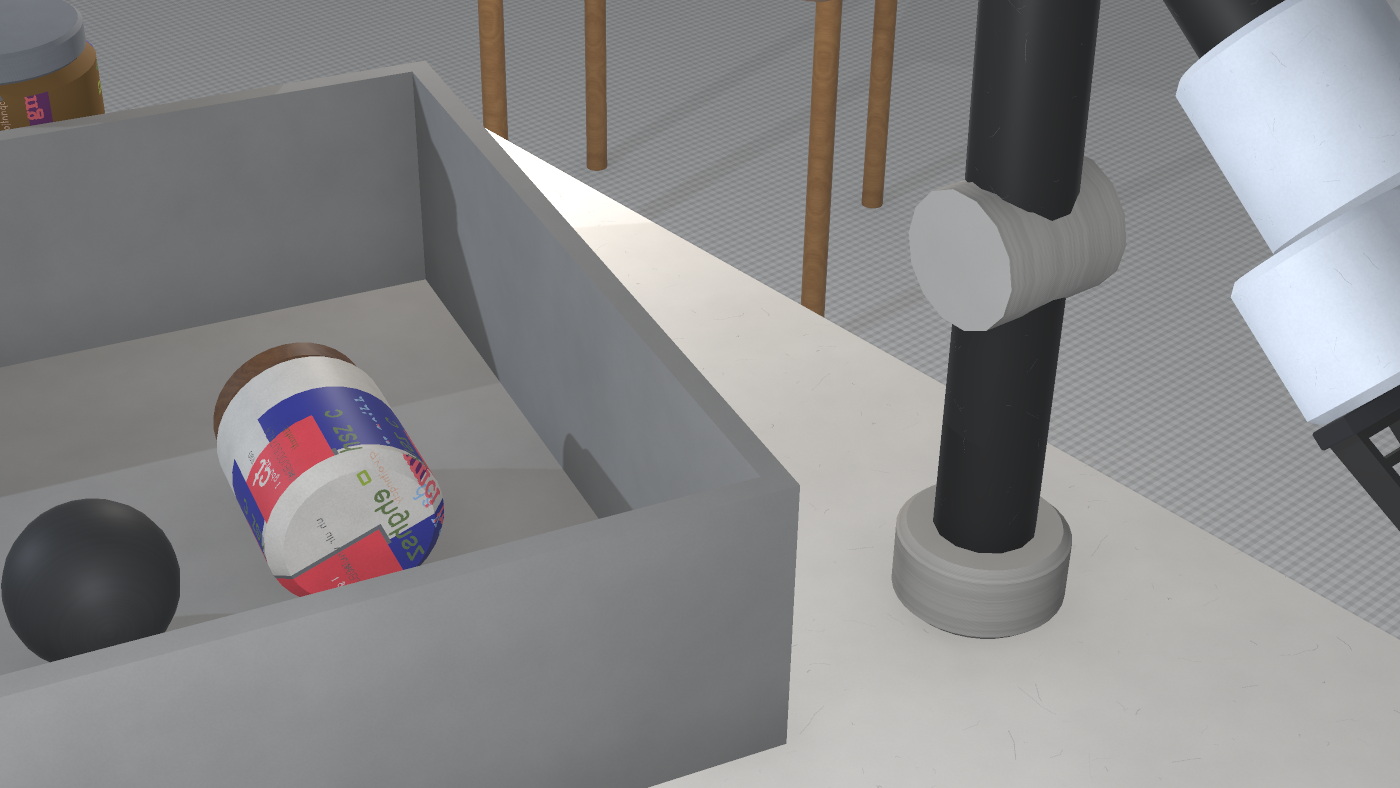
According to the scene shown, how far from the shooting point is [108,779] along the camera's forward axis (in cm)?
64.0

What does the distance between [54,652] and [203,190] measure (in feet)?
0.956

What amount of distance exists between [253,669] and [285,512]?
15.6 cm

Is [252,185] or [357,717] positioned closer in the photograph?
[357,717]

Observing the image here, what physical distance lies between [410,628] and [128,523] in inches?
6.64

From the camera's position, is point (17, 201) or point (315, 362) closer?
point (315, 362)

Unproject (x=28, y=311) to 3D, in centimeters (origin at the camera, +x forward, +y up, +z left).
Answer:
(97.4, 4.0, 32.2)

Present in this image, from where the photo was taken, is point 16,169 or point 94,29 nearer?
point 16,169

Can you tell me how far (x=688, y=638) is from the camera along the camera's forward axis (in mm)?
721

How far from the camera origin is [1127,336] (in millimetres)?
2405

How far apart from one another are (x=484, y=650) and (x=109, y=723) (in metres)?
0.123

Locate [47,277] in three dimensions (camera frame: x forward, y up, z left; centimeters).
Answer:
(96.9, 5.6, 31.1)

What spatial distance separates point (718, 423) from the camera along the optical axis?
73.9 cm

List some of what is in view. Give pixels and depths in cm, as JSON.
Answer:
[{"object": "jar", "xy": [324, 470], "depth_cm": 79.2}]

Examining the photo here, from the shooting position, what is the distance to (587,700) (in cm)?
71.5

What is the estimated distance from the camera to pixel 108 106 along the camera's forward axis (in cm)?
289.7

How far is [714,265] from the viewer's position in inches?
42.73

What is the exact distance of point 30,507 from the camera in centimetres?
88.6
